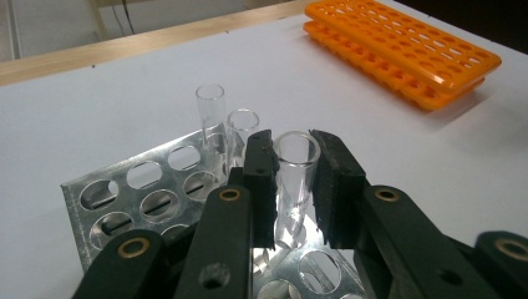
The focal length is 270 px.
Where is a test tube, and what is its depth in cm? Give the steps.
Pixel: (209, 92)
Endpoints: (200, 120), (224, 119)
Apparent size = √((224 - 200)² + (120 - 119)²) = 24 px
True size ≈ 1.3 cm
Distance from the camera = focal length · true size / apparent size = 270 · 1.3 / 24 = 14.6 cm
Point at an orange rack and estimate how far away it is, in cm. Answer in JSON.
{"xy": [427, 65], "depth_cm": 31.2}
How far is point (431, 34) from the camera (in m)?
0.37
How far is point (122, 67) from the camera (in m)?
0.34
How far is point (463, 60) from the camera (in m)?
0.32
